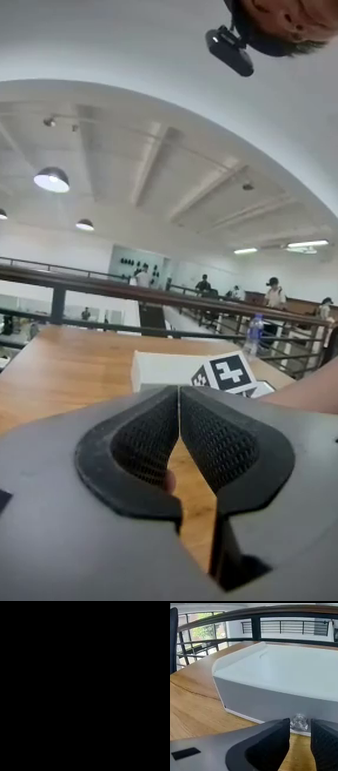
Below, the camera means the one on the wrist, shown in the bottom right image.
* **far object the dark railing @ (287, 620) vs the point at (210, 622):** dark railing @ (287, 620)
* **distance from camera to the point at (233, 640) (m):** 0.901
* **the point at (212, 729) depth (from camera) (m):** 0.169
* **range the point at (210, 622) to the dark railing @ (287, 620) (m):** 5.503
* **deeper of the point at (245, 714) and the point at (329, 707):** point at (245, 714)
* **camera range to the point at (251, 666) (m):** 0.154
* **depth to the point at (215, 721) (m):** 0.182
